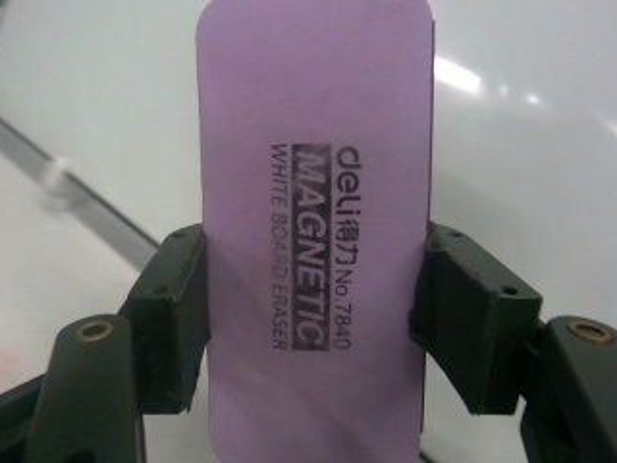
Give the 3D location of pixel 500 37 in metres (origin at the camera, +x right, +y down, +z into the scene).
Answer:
(0.070, -0.071, 0.159)

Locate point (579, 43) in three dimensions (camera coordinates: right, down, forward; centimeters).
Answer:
(9.2, -6.4, 15.0)

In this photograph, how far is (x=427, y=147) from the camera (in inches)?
3.53

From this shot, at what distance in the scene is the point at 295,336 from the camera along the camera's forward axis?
9.6cm

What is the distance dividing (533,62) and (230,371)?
147 mm

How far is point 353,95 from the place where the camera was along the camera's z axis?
0.088 metres

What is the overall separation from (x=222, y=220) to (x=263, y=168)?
15 mm

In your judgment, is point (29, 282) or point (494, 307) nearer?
point (494, 307)

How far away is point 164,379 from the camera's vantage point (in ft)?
0.236

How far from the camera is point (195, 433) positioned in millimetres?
184

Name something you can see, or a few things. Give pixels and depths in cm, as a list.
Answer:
- purple eraser [315,145]: 8.9 cm

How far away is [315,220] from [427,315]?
0.104 feet

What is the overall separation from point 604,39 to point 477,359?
0.131m

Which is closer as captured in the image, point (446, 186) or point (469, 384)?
point (469, 384)

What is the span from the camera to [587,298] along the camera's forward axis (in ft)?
0.492

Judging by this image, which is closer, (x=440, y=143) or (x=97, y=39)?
(x=440, y=143)

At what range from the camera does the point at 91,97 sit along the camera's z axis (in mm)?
236

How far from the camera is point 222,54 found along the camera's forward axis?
8.8 cm
